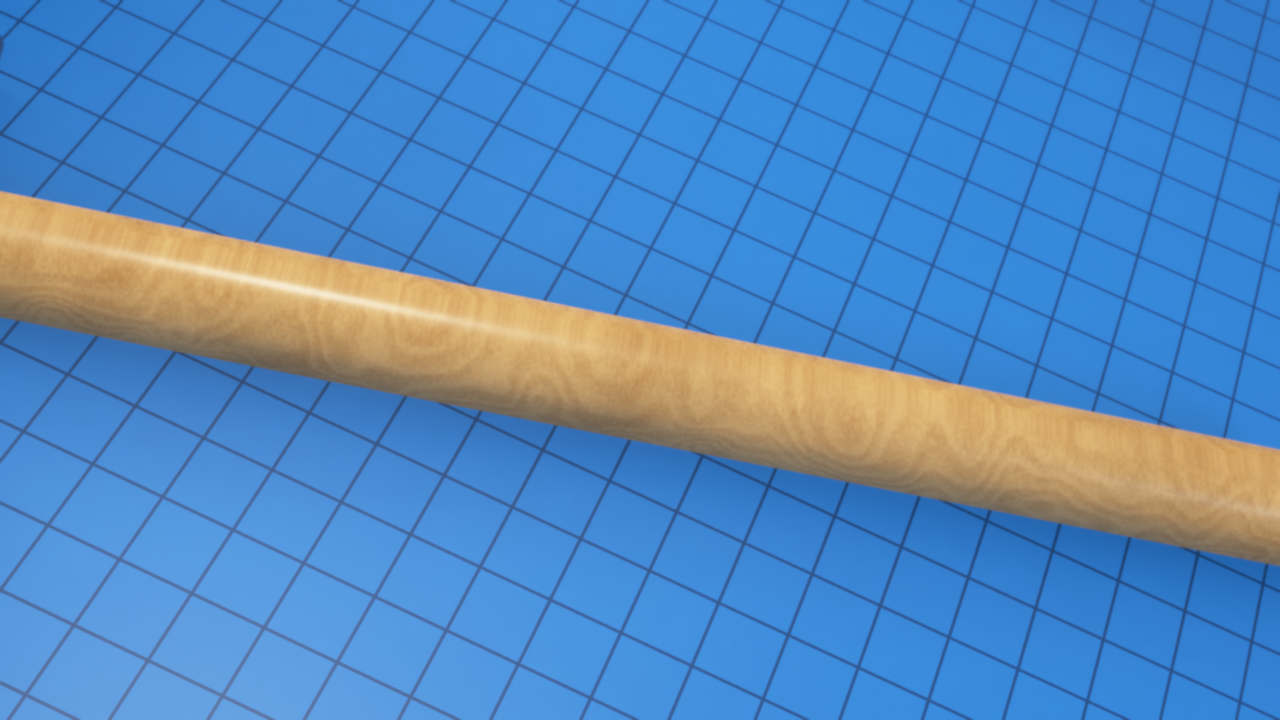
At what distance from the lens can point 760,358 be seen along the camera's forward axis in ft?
1.136

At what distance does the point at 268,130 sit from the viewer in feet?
1.269

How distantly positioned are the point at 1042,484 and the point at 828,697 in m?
0.063

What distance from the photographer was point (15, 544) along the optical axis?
32.0 centimetres

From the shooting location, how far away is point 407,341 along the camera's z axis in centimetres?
33.5

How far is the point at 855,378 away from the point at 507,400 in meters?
0.071

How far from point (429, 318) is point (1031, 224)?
162 mm

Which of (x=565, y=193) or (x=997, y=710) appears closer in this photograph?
(x=997, y=710)

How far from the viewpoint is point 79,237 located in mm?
330

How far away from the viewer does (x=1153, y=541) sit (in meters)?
0.361

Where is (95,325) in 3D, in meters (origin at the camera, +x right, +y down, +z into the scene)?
(-0.107, -0.007, 0.334)

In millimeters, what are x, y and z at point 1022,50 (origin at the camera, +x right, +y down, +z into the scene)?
(102, -82, 452)

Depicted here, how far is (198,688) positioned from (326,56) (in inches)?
6.33

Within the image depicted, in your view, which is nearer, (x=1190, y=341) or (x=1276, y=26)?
(x=1190, y=341)

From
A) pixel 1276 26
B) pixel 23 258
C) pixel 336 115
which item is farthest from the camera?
pixel 1276 26

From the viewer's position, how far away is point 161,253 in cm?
33.2

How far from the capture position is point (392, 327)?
0.335 meters

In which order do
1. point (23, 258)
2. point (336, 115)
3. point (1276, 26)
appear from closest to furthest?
point (23, 258)
point (336, 115)
point (1276, 26)

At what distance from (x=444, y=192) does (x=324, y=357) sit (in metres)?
0.066

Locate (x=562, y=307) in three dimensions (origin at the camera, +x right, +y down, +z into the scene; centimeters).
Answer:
(-1.6, -1.1, 34.6)

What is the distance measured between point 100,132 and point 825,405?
171 mm

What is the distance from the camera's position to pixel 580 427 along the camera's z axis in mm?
347
